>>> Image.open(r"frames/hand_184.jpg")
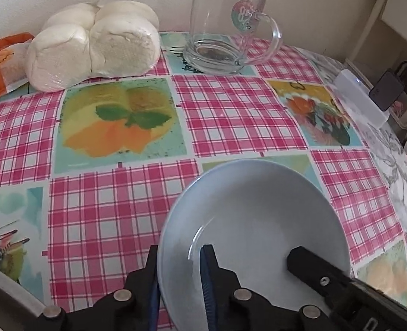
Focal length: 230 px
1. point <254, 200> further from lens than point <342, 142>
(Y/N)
N
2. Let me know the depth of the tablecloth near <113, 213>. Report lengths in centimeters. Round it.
The tablecloth near <113, 213> sits about 15 cm away.
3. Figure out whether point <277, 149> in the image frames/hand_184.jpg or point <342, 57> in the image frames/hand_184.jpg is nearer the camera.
Going with point <277, 149> in the image frames/hand_184.jpg.
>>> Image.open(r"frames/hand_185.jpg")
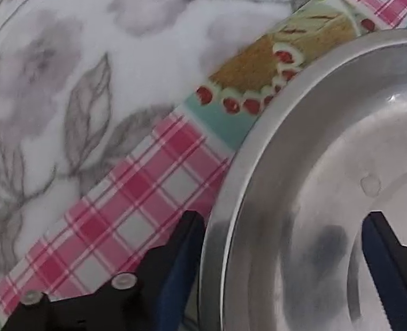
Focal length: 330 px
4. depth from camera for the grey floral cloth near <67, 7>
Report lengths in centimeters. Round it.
Estimated at 17 cm.
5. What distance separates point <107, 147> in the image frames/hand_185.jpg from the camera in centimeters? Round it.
Looks like 14 cm.
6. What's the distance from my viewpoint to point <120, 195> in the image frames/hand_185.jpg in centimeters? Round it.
Close to 14 cm.
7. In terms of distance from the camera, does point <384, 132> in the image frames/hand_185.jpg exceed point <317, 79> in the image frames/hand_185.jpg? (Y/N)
Y
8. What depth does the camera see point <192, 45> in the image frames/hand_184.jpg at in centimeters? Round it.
That's 26 cm.
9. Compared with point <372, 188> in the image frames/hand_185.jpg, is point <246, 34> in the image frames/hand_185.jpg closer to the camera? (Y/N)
N
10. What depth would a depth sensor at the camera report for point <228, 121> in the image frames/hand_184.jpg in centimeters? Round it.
About 22 cm.
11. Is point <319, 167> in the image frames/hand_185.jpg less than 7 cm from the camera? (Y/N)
N
